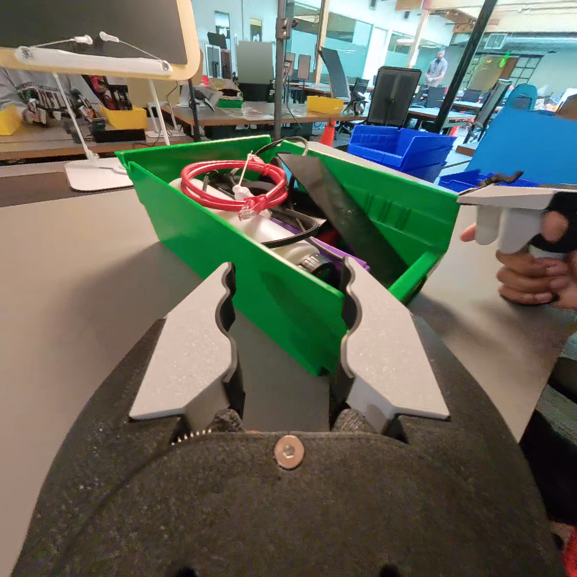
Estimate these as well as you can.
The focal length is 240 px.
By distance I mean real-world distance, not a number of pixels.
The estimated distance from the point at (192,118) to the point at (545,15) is 665 centimetres.
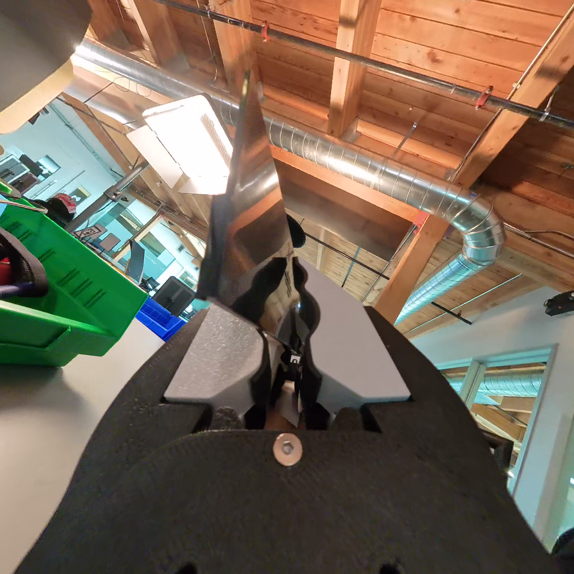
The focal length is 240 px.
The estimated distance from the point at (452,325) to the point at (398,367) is 454 centimetres.
